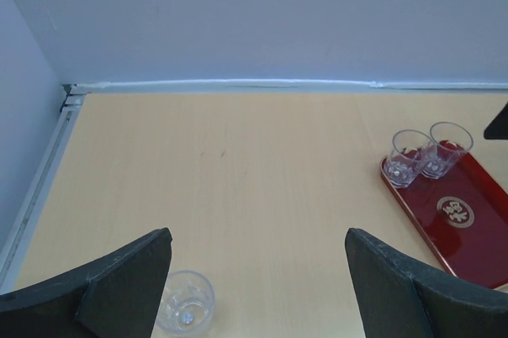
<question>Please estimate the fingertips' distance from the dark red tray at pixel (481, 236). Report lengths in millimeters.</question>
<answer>444</answer>
